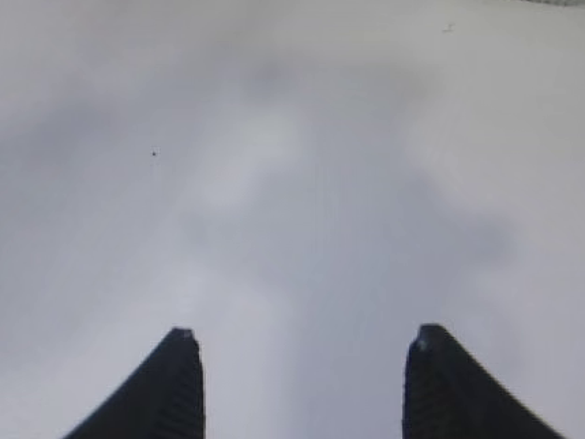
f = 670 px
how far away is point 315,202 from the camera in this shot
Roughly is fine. About 37 centimetres.
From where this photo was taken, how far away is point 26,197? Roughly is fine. About 40 centimetres.
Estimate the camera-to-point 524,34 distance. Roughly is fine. About 38 centimetres.
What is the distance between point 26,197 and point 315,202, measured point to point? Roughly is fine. About 17 centimetres.
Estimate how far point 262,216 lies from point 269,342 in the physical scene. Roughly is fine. About 7 centimetres.
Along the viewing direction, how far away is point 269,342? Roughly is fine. About 35 centimetres.
